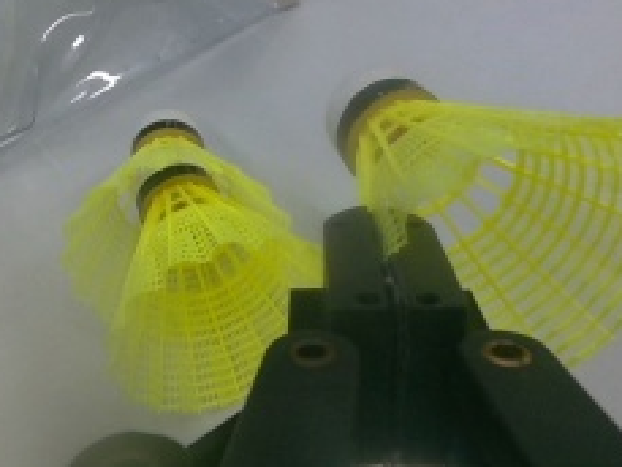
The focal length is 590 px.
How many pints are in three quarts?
There are six pints in three quarts.
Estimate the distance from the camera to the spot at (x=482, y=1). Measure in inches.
~10.9 in
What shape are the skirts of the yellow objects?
They are cone-shaped, flaring out from a narrow end to a wide open end.
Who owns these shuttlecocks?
I can't tell from the photo who owns them.
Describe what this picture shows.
A black gripper is at the edge of a yellow shuttlecock, with two more yellow shuttlecocks nested together on a pale surface and some clear plastic behind them.
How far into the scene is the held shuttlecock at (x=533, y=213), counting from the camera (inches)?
~6.0 in
